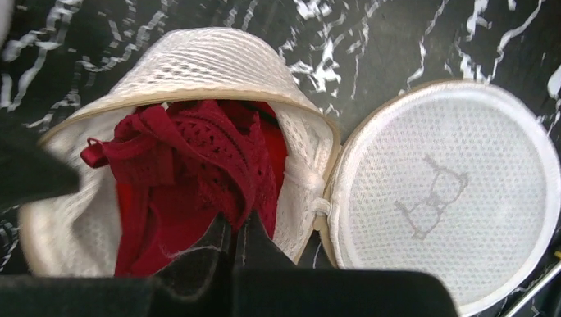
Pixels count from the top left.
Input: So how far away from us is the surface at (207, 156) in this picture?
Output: The camera is 12.7 centimeters from the surface at (207, 156).
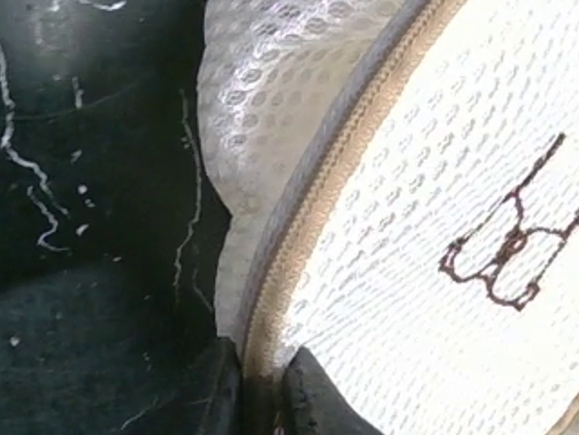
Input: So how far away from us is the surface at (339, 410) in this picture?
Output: The camera is 10.5 centimeters from the surface at (339, 410).
